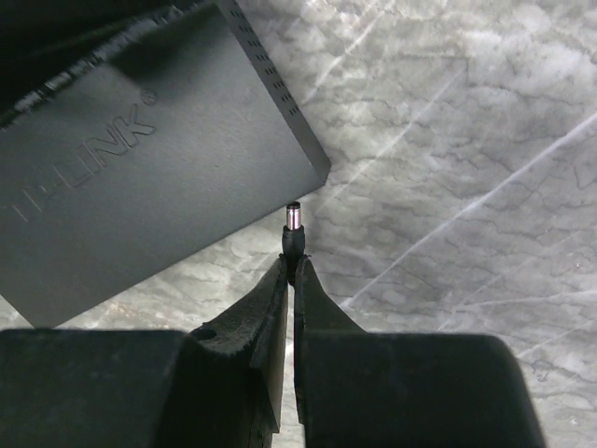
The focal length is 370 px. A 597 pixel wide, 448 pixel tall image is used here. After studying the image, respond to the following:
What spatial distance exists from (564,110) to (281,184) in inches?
3.91

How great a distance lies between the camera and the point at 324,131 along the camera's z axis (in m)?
0.139

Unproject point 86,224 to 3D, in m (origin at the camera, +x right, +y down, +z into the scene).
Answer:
(-0.086, 0.001, 0.143)

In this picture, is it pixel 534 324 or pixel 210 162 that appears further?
pixel 534 324

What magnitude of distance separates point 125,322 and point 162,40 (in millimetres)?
150

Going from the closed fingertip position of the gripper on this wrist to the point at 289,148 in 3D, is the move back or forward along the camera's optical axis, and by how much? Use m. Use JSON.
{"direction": "back", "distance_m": 0.031}

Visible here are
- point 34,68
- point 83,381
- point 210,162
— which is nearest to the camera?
point 83,381

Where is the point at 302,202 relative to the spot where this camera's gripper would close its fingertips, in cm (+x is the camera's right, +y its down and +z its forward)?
(0.4, -2.7, 0.3)

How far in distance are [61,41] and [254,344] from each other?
0.077 m

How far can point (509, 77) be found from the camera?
0.398 feet

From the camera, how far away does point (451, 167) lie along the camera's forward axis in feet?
0.449

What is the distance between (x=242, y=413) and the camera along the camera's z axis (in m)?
0.060

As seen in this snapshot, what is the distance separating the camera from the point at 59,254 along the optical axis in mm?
152

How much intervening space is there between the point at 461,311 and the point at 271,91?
0.122 m

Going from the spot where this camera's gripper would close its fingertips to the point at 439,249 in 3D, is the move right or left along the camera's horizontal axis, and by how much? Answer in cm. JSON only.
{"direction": "right", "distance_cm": 6.1}

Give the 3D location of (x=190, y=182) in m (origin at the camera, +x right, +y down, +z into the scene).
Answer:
(-0.040, -0.014, 0.129)

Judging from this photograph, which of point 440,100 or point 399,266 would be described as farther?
point 399,266

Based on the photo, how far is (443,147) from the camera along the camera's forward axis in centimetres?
13.4

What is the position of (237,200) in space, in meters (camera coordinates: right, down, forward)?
(-0.024, -0.008, 0.129)

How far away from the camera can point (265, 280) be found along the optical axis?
0.117m

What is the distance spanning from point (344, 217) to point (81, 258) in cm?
11.0

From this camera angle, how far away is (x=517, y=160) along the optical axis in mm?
132

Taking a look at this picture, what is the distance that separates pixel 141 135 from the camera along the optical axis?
12.4 cm

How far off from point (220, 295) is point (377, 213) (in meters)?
0.086

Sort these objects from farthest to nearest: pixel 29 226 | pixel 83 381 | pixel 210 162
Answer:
pixel 29 226, pixel 210 162, pixel 83 381

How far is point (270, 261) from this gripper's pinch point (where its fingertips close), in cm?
2.0

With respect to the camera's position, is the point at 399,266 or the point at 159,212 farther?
the point at 399,266
